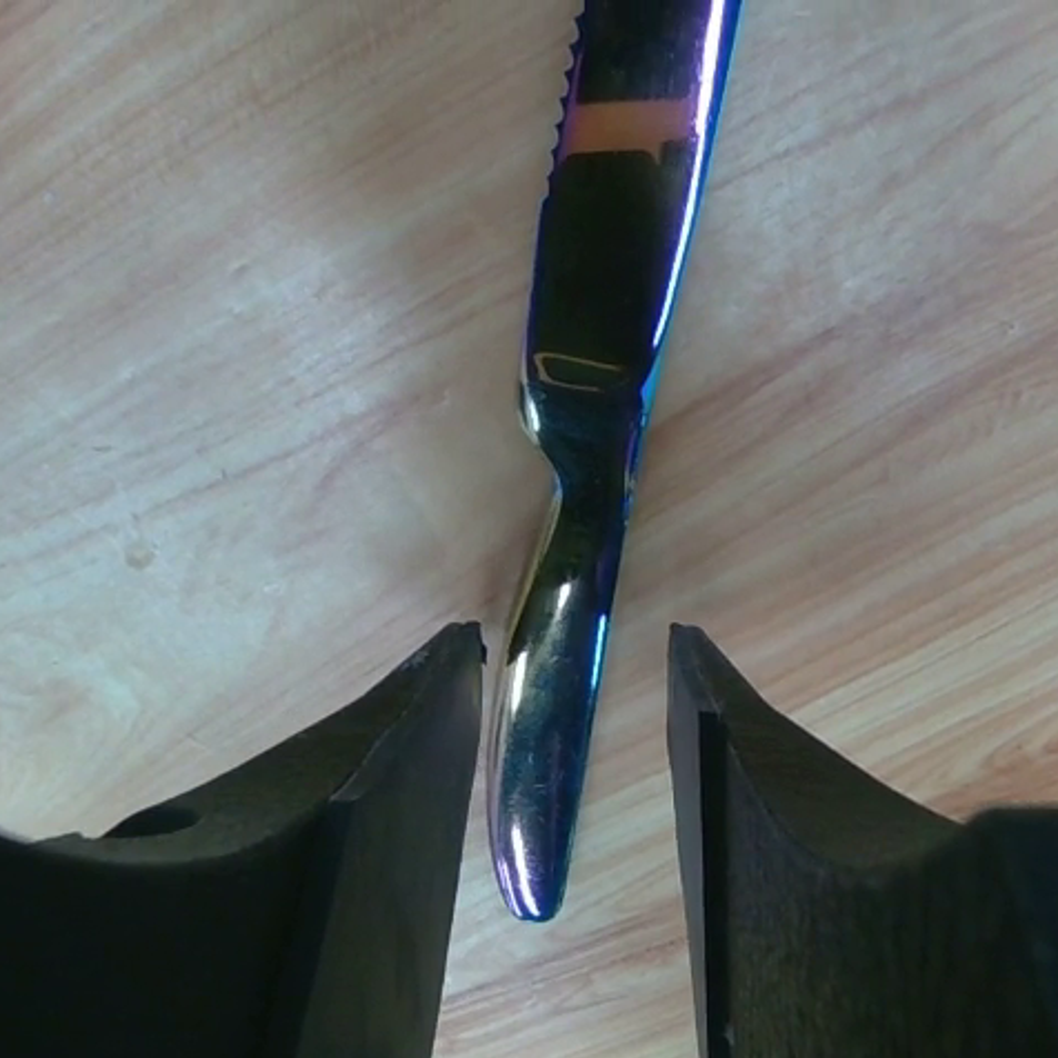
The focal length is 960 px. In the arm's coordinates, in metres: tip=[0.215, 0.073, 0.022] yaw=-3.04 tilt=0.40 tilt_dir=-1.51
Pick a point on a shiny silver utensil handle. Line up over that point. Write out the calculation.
Shiny silver utensil handle: pixel (559, 632)
Going straight down, the gripper lands at: (573, 643)
Error right in the picture: about -0.003 m
Error up in the picture: about 0.002 m
Picture right, in the arm's axes = (cos(yaw), sin(yaw)) = (cos(-3.04), sin(-3.04)) = (-0.995, -0.101)
Picture up, in the arm's axes = (-sin(yaw), cos(yaw)) = (0.101, -0.995)
Move = error right * picture right + error up * picture up = -0.003 * (-0.995, -0.101) + 0.002 * (0.101, -0.995) = (0.003, -0.002) m
New position = tip + move = (0.215, 0.073) + (0.003, -0.002) = (0.218, 0.071) m
Length of the move = sqrt(0.003^2 + (-0.002)^2) = 0.004 m
Lined up to begin with (within 0.02 m)? 0.004 < 0.02, so yes
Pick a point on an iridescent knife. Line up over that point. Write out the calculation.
Iridescent knife: pixel (643, 98)
Going straight down, the gripper lands at: (573, 643)
Error right in the picture: about 0.009 m
Error up in the picture: about 0.078 m
Picture right, in the arm's axes = (cos(yaw), sin(yaw)) = (cos(-3.04), sin(-3.04)) = (-0.995, -0.101)
Picture up, in the arm's axes = (-sin(yaw), cos(yaw)) = (0.101, -0.995)
Move = error right * picture right + error up * picture up = 0.009 * (-0.995, -0.101) + 0.078 * (0.101, -0.995) = (-0.001, -0.079) m
New position = tip + move = (0.215, 0.073) + (-0.001, -0.079) = (0.214, -0.006) m
Length of the move = sqrt((-0.001)^2 + (-0.079)^2) = 0.079 m
Lined up to begin with (within 0.02 m)? 0.079 >= 0.02, so no
